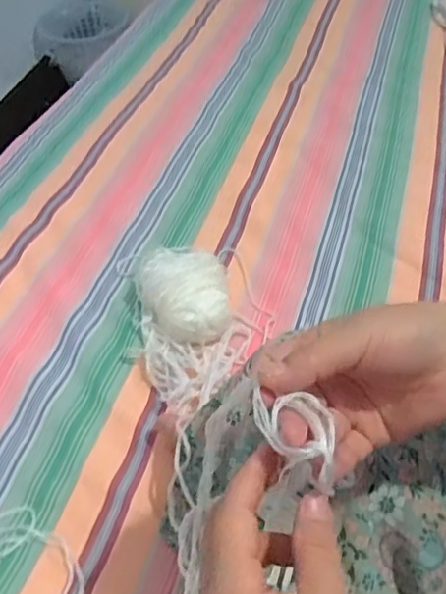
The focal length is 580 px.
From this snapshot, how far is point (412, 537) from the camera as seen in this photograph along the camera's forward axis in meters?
0.378

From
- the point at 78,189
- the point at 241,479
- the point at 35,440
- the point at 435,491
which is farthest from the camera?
the point at 78,189

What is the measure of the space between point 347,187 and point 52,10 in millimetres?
1371

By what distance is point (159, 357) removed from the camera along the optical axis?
2.020 feet

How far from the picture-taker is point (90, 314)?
27.10 inches

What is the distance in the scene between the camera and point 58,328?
0.694 m

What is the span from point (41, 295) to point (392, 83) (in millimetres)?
685

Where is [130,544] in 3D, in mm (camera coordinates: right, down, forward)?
(-77, 209, 541)

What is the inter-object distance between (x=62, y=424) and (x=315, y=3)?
1.068 m

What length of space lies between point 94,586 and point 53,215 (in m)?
0.457

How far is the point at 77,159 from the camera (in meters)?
0.843

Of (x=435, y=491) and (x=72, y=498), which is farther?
(x=72, y=498)

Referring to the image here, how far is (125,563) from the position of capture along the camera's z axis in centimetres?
53.2

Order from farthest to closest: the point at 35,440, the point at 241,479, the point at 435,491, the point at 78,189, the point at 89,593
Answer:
1. the point at 78,189
2. the point at 35,440
3. the point at 89,593
4. the point at 435,491
5. the point at 241,479

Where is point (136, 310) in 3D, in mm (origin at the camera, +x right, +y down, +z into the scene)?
(-95, 13, 668)

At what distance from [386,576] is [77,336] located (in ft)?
1.341

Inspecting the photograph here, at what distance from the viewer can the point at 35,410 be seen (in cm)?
60.9

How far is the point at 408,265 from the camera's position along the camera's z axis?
0.702 meters

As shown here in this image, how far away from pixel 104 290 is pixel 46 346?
0.088 m

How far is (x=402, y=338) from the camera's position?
0.997ft

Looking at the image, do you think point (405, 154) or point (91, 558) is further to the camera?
point (405, 154)

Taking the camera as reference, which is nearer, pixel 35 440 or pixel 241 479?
pixel 241 479

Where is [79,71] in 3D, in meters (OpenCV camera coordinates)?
(-0.451, -0.711, 1.796)
